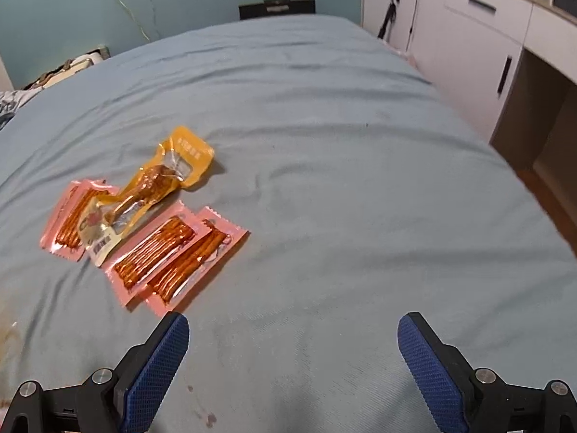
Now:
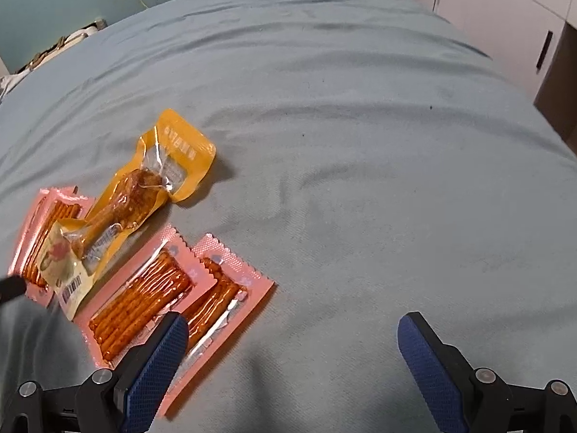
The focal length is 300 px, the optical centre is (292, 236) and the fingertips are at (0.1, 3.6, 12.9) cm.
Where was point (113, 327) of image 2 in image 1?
[135, 265]
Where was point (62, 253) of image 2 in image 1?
[95, 220]
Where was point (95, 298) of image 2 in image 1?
[120, 249]
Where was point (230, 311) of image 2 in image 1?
[219, 249]
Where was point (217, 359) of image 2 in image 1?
[210, 277]
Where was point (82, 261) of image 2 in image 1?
[111, 225]
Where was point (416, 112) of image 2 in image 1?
[354, 129]
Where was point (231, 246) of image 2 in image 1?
[221, 213]
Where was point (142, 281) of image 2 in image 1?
[159, 234]
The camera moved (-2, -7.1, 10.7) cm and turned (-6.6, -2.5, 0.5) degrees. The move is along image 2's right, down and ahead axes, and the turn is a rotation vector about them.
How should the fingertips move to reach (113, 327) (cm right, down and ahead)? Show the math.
In image 1: (135, 265)
Lens distortion: too large to triangulate
Depth by eye ≈ 18.4 cm
Right of the camera ≈ -13.2 cm
Down from the camera ≈ 6.7 cm
From the fingertips = (right, down, depth) - fingertips = (-13.2, 6.7, 18.4) - (0.1, 3.6, 12.9) = (-13.3, 3.1, 5.5) cm
Between the fingers? no
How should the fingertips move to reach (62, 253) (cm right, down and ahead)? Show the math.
In image 1: (95, 220)
Lens distortion: too large to triangulate
Depth by eye ≈ 19.9 cm
Right of the camera ≈ -19.7 cm
Down from the camera ≈ 1.4 cm
From the fingertips = (right, down, depth) - fingertips = (-19.7, 1.4, 19.9) - (0.1, 3.6, 12.9) = (-19.8, -2.2, 7.0) cm
Between the fingers? no
